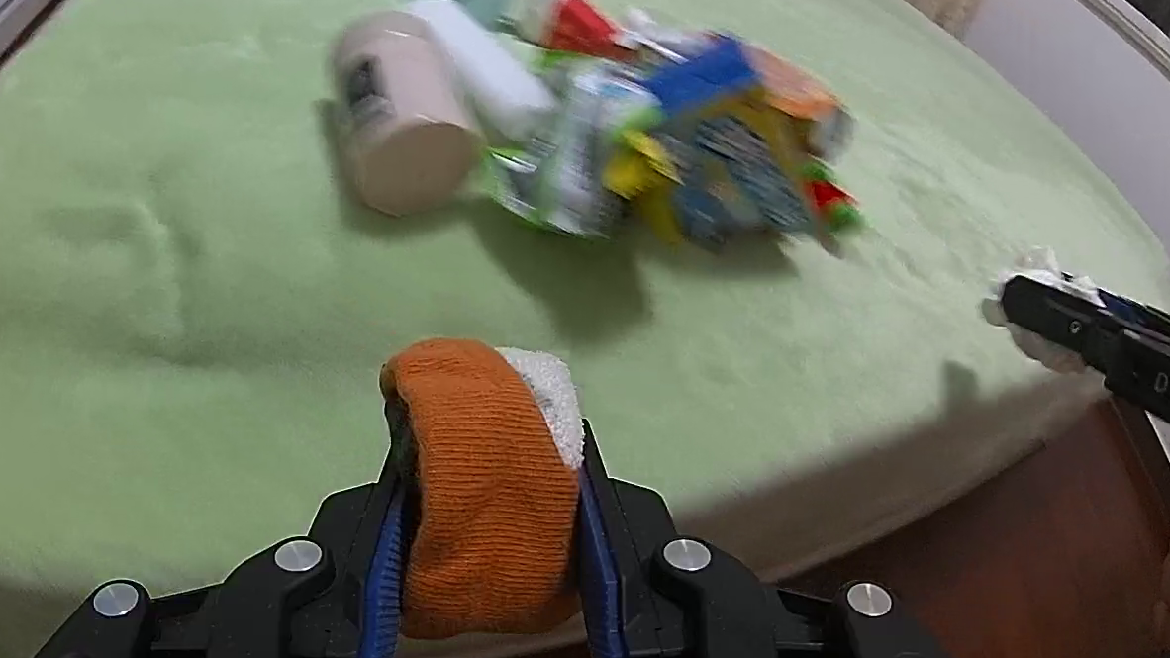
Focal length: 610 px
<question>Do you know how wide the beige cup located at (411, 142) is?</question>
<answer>0.047 meters</answer>
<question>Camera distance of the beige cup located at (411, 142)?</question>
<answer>0.214 meters</answer>
